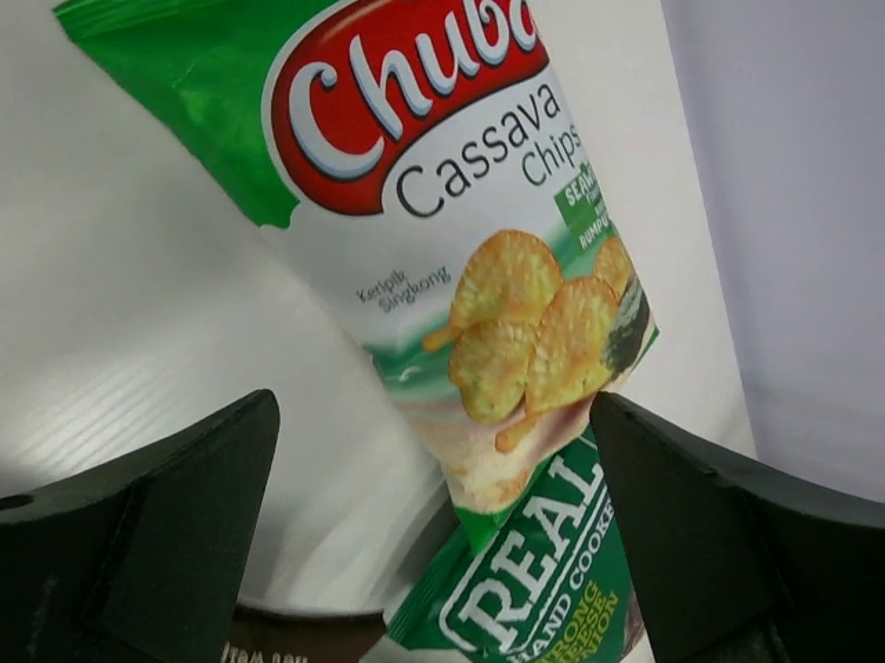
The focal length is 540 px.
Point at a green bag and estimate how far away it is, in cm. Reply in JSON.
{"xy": [394, 138], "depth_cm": 18.5}
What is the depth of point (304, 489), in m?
0.26
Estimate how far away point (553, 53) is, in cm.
32.1
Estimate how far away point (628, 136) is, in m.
0.38
